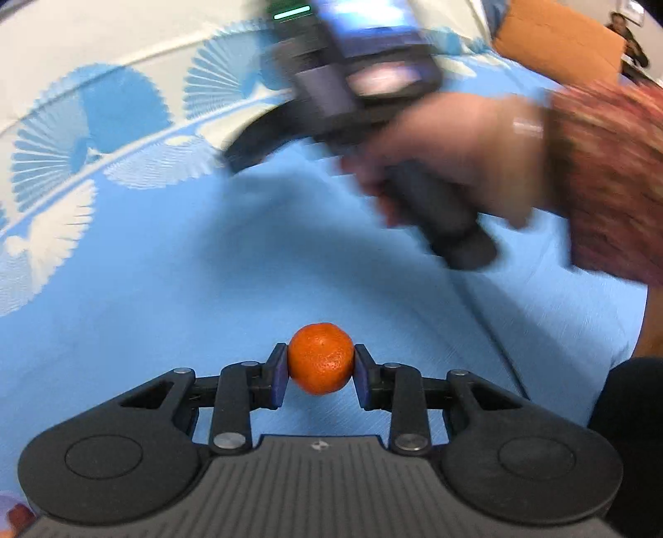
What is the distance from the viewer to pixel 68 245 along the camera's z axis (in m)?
0.28

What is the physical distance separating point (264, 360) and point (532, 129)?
203 mm

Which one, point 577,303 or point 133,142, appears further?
point 133,142

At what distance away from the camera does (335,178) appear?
0.32 meters

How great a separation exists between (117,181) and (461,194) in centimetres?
41.9

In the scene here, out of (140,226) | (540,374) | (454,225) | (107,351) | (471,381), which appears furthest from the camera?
(140,226)

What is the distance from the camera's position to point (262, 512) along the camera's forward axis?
0.127 ft

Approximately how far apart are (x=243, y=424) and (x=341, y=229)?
219mm

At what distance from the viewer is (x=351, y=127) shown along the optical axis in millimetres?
127

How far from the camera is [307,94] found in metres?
0.12

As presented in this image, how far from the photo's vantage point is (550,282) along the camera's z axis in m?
0.22

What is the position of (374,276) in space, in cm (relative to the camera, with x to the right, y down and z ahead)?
(4.0, 0.0, 23.7)

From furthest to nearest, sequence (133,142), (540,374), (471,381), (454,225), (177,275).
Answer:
(133,142)
(177,275)
(540,374)
(454,225)
(471,381)

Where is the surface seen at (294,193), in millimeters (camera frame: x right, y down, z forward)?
(-28, -84, 303)

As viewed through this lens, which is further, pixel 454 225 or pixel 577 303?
pixel 577 303

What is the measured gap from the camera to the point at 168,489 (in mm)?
41

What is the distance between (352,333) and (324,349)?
0.243 feet

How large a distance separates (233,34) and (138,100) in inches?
7.54

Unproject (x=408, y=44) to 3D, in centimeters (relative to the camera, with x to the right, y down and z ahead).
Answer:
(4.1, -11.0, 11.2)

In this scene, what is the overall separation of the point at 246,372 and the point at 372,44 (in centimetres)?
14.7

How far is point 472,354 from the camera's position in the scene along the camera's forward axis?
0.19 metres

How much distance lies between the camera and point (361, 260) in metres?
0.25
